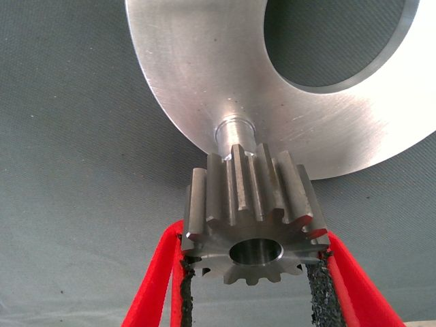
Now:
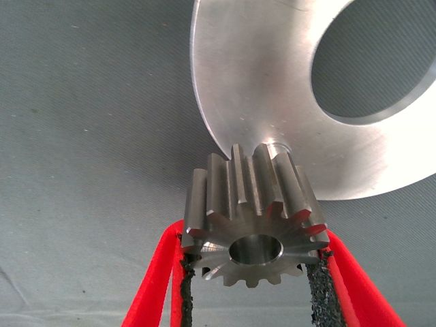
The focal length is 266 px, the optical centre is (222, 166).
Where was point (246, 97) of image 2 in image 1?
[197, 68]
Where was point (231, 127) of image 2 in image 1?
[185, 102]
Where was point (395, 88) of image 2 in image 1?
[362, 51]
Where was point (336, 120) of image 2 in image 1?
[299, 89]
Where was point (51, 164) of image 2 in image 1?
[1, 156]
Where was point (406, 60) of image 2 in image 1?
[371, 17]
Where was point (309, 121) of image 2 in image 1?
[270, 92]
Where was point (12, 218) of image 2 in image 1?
out of view
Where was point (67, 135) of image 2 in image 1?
[13, 123]
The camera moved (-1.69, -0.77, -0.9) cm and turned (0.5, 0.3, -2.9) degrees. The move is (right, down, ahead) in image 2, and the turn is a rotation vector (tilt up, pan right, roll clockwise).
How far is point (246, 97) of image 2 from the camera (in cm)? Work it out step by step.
Same point in image 1: (197, 68)
Lens distortion: small
Without the rotation = (197, 68) rotated by (-0.5, -0.3, 2.9) degrees = (201, 69)
Shift in x = 201 - 246 = -45 px
Pixels from centre = 201 - 222 = -21 px
Depth = (focal length * move right - pixels from centre * move ahead) / shift = (266 * (-1.69) - (-21) * (-0.9)) / (-45) = (-449.54 - 18.9) / (-45) = -468.44 / (-45) = 10.4 cm
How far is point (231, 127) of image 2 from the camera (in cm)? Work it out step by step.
Same point in image 1: (185, 102)
Lens distortion: small
Without the rotation = (185, 102) rotated by (-0.5, -0.3, 2.9) degrees = (187, 103)
Shift in x = 187 - 231 = -44 px
Pixels from centre = 187 - 222 = -35 px
Depth = (focal length * move right - pixels from centre * move ahead) / shift = (266 * (-1.69) - (-35) * (-0.9)) / (-44) = (-449.54 - 31.5) / (-44) = -481.04 / (-44) = 10.9 cm
